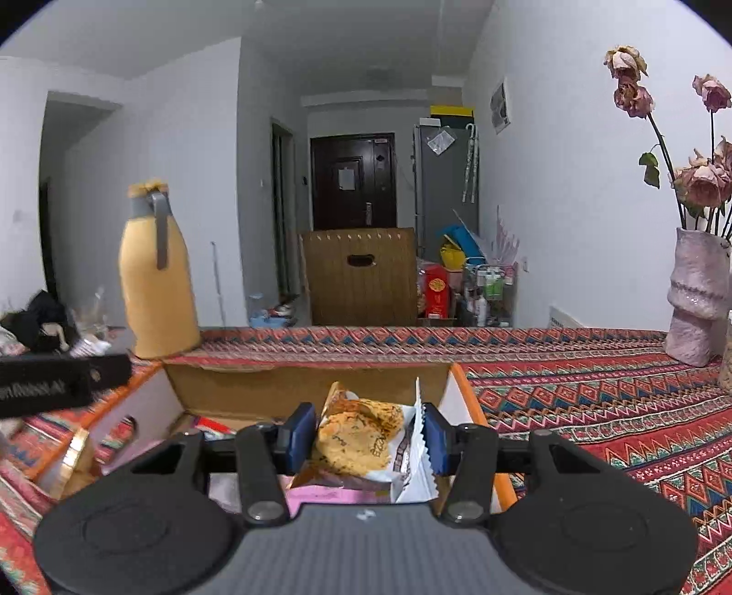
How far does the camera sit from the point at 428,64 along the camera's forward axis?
9.191 feet

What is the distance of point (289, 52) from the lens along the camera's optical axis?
8.233ft

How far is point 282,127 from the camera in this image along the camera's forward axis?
3.210 m

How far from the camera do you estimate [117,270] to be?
2.708m

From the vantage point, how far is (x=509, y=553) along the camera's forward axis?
0.138ft

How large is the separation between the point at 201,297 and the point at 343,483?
9.937 feet

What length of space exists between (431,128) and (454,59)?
0.924 metres

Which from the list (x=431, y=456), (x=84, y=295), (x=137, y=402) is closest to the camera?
(x=431, y=456)

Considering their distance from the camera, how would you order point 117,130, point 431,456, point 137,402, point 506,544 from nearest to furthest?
1. point 506,544
2. point 431,456
3. point 137,402
4. point 117,130

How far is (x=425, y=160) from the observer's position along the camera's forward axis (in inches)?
104.80

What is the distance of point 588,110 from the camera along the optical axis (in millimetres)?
830

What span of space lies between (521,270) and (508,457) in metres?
1.921

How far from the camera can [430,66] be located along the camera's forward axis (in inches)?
107.33

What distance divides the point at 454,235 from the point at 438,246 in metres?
0.360

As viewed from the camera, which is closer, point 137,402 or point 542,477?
point 542,477

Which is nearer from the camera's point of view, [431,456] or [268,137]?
[431,456]

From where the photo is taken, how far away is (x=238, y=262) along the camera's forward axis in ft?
8.613

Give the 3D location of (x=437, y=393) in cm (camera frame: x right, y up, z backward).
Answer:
(6.9, -6.3, -33.2)

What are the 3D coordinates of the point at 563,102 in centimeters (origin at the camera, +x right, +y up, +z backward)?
(80.4, 93.9, -99.0)

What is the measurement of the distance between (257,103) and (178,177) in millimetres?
1007

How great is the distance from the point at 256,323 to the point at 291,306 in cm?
76.5

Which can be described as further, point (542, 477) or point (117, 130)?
point (117, 130)

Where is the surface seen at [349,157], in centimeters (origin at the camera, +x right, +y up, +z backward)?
(-24.9, 239.5, -428.6)
